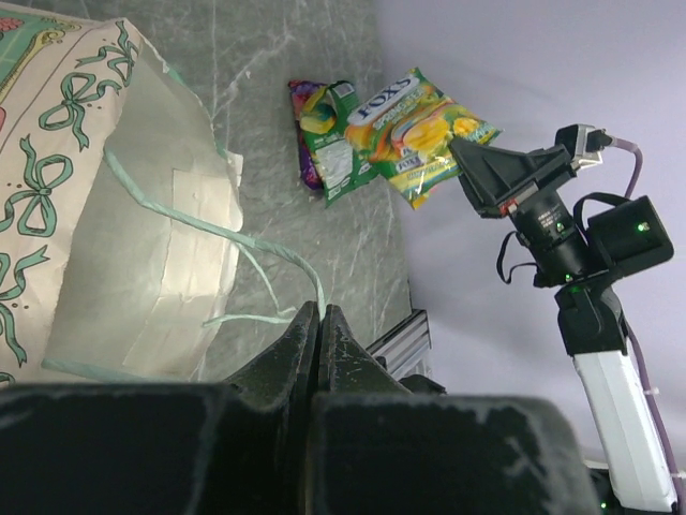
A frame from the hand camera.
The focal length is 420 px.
Query: What is the depth value of the yellow-orange packet seen at column 413, row 123? Roughly is fine.
Result: 0.45 m.
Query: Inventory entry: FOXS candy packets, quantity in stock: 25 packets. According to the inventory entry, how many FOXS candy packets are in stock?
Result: The inventory entry lists 25 packets in stock.
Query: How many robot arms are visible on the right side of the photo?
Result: There is one robot arm visible on the right side.
Query: Which is the closer of the two, the green packet seen at column 334, row 161 or the surface at column 413, row 104?
Result: The surface at column 413, row 104.
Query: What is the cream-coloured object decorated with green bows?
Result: It is a paper gift bag.
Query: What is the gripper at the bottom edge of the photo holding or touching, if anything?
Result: It is holding the pale green handle of a paper bag.
